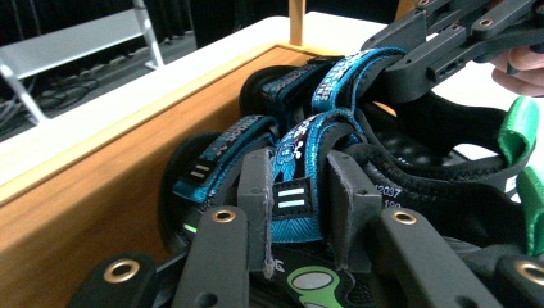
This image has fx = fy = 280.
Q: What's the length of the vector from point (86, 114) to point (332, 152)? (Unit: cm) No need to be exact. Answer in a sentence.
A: Point (332, 152) lies at a distance from point (86, 114) of about 30 centimetres.
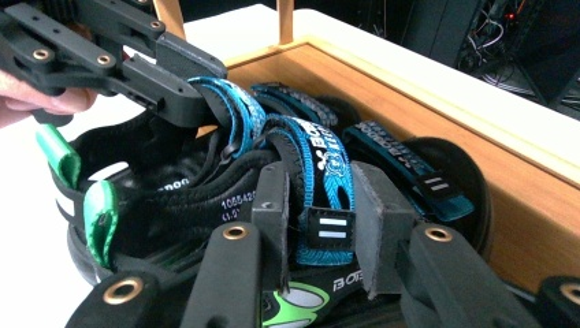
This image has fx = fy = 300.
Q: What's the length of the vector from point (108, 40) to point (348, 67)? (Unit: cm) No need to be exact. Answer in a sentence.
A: Point (348, 67) lies at a distance from point (108, 40) of about 25 centimetres.
